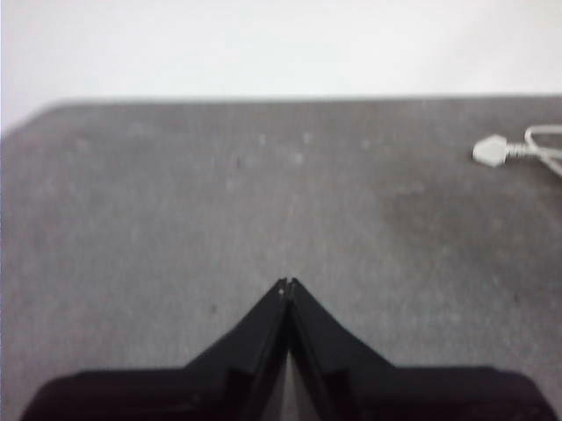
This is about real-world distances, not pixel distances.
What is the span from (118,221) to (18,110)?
48.9cm

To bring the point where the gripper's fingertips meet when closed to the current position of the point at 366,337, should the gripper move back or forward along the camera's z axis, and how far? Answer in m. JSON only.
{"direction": "forward", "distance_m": 0.139}

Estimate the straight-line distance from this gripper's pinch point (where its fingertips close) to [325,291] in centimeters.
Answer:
17.9

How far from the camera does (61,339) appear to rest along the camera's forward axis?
0.26m

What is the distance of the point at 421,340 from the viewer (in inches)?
10.27

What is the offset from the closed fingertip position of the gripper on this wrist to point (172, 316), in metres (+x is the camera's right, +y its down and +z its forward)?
(-0.081, 0.043, 0.155)

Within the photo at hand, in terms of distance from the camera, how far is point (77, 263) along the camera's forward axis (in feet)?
1.06

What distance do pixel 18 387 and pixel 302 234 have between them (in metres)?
0.23

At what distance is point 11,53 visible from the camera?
2.141ft

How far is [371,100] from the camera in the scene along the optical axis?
707mm

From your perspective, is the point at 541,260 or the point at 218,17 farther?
the point at 218,17

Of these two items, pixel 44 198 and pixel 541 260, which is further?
pixel 44 198

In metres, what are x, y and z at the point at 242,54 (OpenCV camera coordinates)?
(-0.076, -0.266, 0.679)

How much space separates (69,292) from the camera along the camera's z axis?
0.971 feet

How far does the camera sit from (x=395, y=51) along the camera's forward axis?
0.69 m

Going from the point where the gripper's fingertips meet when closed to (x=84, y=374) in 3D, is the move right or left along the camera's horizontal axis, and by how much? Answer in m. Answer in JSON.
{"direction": "left", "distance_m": 0.030}

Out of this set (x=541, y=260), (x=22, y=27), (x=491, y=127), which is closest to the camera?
(x=541, y=260)

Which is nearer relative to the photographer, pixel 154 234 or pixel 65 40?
pixel 154 234

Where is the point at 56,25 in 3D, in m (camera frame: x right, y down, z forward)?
(-0.369, -0.296, 0.638)

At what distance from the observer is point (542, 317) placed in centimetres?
27.9

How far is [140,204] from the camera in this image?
1.314 ft

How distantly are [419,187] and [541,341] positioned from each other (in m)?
0.21

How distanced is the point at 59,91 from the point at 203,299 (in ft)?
1.92

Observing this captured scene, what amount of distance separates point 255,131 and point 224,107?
12.6 cm

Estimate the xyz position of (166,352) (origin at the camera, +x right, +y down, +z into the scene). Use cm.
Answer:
(-7.6, 8.9, 25.2)

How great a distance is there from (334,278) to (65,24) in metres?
0.62

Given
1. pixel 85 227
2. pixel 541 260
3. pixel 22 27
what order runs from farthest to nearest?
pixel 22 27
pixel 85 227
pixel 541 260
